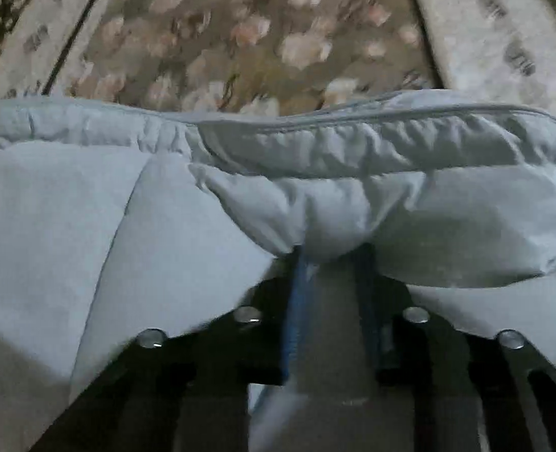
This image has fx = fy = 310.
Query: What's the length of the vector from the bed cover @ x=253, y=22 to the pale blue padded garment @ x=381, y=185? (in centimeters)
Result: roughly 24 centimeters
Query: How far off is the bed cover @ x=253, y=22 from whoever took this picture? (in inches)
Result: I'd estimate 10 inches.
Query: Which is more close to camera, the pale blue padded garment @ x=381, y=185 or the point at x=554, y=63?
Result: the pale blue padded garment @ x=381, y=185
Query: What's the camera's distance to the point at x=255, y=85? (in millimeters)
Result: Somewhere near 246 millimeters.
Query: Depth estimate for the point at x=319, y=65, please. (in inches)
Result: The point at x=319, y=65 sits about 10 inches away.
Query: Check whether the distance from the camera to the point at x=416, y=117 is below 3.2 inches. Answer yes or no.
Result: no
